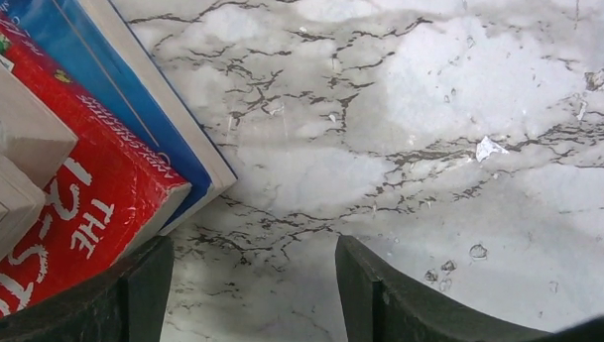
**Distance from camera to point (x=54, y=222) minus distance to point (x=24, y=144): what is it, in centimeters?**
2.1 cm.

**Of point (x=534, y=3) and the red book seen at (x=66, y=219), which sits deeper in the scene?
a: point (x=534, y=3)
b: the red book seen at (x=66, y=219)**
a

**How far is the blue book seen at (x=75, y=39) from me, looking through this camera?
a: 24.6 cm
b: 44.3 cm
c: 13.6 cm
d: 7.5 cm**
c

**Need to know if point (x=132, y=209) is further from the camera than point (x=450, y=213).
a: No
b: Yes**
a

